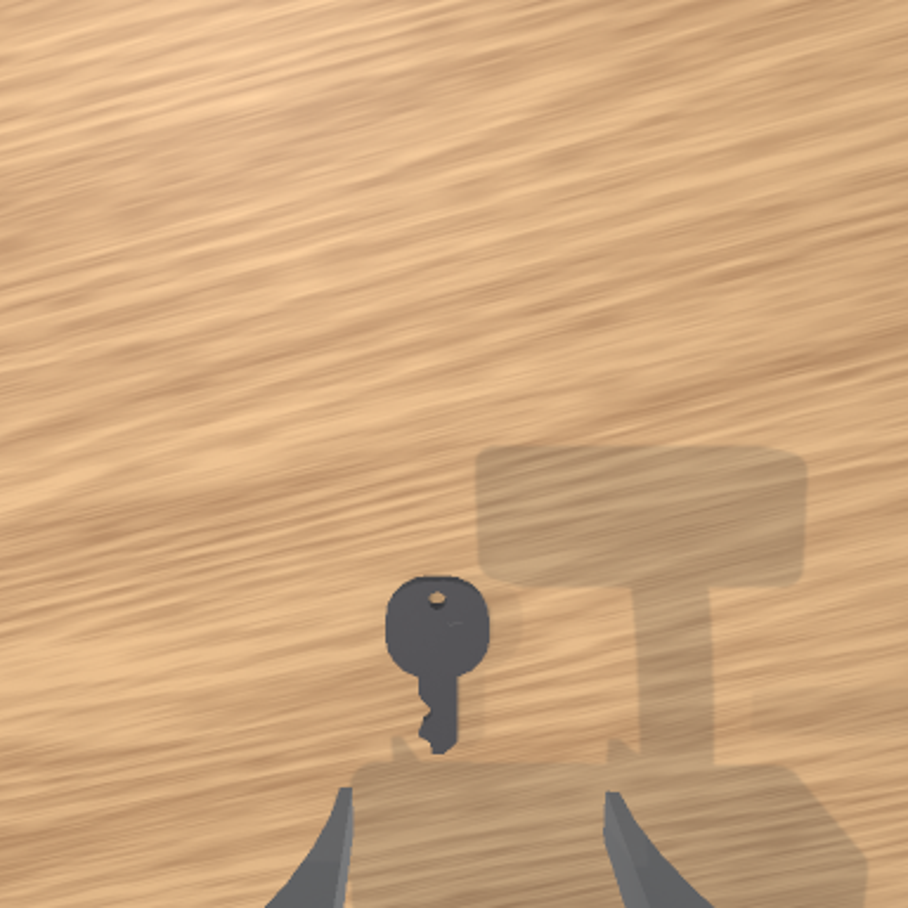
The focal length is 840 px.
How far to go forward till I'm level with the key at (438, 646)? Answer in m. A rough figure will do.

Approximately 0.03m.

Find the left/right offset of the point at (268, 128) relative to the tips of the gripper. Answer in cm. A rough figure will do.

Left 4cm.

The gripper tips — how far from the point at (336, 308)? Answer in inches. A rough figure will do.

Approximately 4in.

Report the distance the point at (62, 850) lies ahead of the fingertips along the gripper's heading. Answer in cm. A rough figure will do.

Approximately 4cm.

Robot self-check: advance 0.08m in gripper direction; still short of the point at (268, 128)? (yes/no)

No.

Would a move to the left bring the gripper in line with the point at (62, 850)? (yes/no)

Yes.

